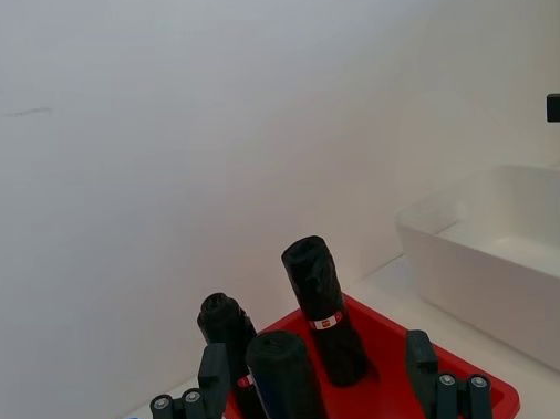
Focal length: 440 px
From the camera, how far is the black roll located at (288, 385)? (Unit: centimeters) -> 27.6cm
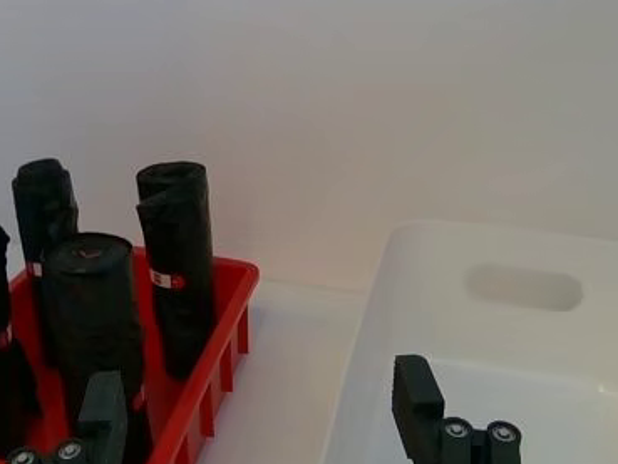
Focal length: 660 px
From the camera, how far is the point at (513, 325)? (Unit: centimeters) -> 50.2cm
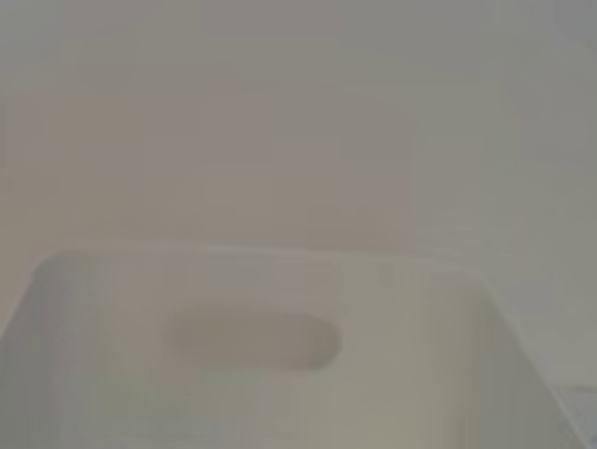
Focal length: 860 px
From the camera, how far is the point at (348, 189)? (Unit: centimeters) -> 46.4cm
